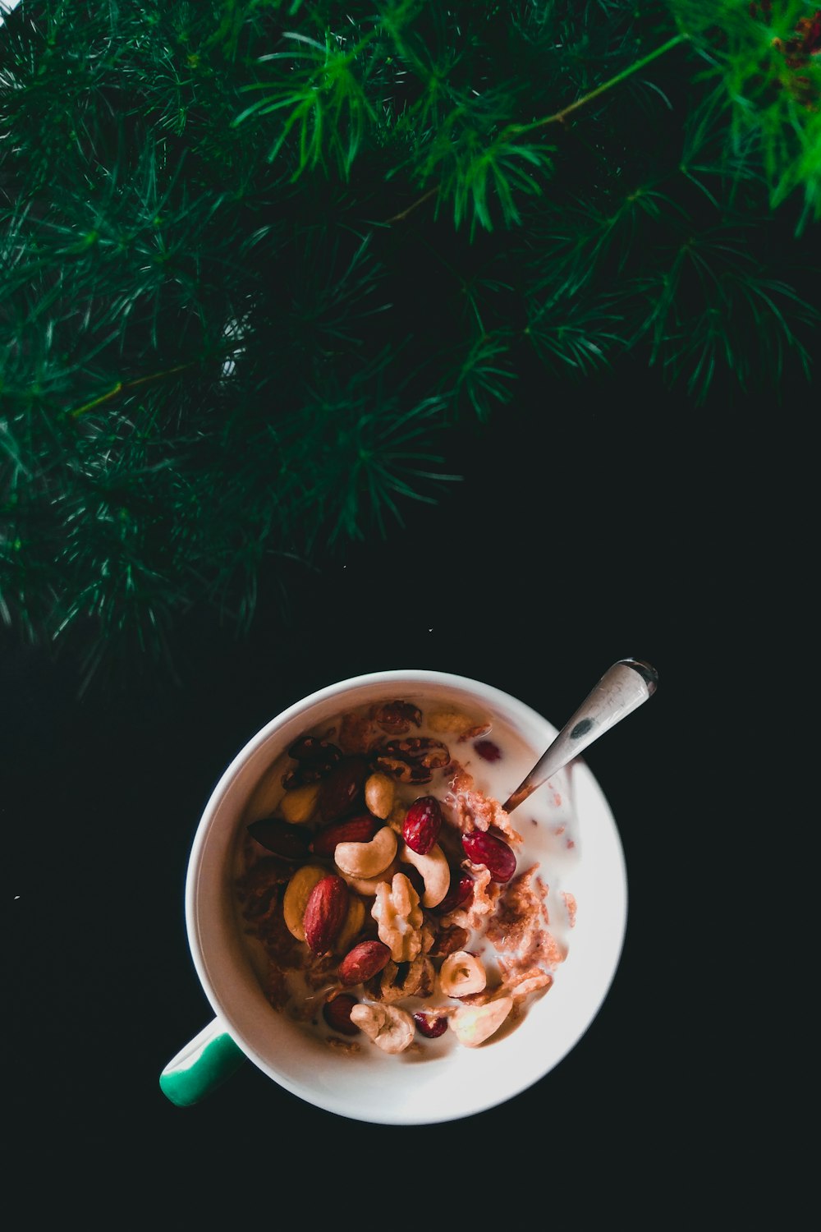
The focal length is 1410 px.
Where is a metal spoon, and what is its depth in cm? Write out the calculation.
Position in the image: (591, 721)
Edge pixels: (505, 811), (649, 664)
Apparent size = √((649 − 505)² + (811 − 664)²) = 206 px
Physical size ≈ 5.3 cm
Distance from the camera = focal length × physical size / apparent size = 1410 × 5.3 / 206 = 36.3 cm
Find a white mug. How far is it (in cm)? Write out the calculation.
Position in the image: (433, 1068)
Edge pixels: (160, 1083), (603, 795)
Apparent size = √((603 − 160)² + (1083 − 795)²) = 528 px
Physical size ≈ 14.1 cm
Distance from the camera = focal length × physical size / apparent size = 1410 × 14.1 / 528 = 37.7 cm
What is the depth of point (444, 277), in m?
0.344
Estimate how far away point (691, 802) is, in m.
0.410
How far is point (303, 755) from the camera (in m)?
0.384
